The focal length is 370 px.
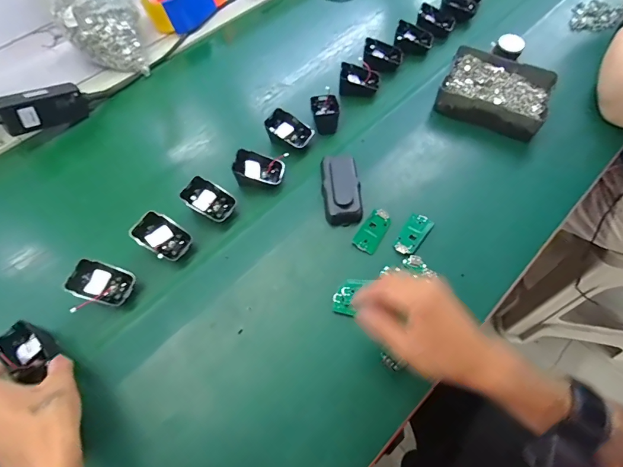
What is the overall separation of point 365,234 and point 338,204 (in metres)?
0.054

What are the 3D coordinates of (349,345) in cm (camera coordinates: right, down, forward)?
(4.5, 13.0, 42.1)

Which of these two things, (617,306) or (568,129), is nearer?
(568,129)

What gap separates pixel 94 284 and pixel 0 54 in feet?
1.871

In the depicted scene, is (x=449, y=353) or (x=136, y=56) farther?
(x=136, y=56)

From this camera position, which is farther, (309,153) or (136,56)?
(136,56)

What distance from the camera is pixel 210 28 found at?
76.4 centimetres

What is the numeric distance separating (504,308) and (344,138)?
80.6 cm

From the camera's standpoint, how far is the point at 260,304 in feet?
1.458

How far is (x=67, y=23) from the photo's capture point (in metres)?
0.618

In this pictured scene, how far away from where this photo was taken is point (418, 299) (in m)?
0.332

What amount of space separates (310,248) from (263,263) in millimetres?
63

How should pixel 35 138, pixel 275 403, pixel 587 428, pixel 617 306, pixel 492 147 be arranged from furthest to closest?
1. pixel 617 306
2. pixel 35 138
3. pixel 492 147
4. pixel 275 403
5. pixel 587 428

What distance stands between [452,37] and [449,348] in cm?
62.5

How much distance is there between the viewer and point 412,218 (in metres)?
0.495

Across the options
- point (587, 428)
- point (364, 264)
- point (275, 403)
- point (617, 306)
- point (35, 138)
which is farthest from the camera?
point (617, 306)

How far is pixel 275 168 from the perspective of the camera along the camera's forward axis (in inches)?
21.03

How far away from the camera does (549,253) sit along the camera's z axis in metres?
0.945

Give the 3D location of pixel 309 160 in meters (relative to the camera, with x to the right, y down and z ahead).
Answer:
(-0.002, -0.110, 0.559)

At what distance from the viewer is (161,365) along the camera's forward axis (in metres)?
0.417

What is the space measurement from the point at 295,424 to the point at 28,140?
0.625 m

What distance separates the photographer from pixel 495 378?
31.1 centimetres

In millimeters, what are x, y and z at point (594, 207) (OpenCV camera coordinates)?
(549, -51, 689)
